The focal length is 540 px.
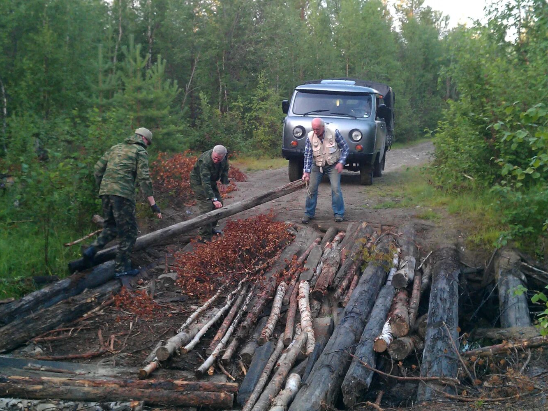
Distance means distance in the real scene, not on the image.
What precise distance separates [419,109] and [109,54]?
29.1 meters

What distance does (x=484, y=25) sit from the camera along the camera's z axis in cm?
1327

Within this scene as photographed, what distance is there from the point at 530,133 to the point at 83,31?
47.0ft

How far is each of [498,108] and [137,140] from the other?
20.4ft

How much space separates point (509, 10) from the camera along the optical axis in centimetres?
1331

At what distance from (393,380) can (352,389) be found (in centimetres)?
77

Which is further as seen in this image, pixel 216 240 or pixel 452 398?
pixel 216 240

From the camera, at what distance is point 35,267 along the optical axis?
25.3 feet

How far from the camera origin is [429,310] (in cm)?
628

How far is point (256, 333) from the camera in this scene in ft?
20.3

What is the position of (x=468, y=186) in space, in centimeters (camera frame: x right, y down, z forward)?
(398, -39, 1099)

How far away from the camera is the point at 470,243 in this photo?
878 centimetres

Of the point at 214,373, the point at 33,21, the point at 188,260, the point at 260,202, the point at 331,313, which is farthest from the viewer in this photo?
the point at 33,21

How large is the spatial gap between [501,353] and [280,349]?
229 centimetres

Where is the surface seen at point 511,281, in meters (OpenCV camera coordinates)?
(3.30, 1.06, 7.45)

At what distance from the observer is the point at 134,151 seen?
788 cm

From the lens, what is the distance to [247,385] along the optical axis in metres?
4.98

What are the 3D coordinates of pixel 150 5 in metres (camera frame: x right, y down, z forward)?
(-5.72, -9.23, 24.96)

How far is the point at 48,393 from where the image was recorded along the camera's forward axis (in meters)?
4.49

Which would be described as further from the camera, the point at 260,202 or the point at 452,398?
the point at 260,202

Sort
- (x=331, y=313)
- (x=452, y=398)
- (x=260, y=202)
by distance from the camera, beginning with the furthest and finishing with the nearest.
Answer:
(x=260, y=202), (x=331, y=313), (x=452, y=398)

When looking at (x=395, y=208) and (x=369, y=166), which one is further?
(x=369, y=166)

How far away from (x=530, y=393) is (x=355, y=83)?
43.3ft
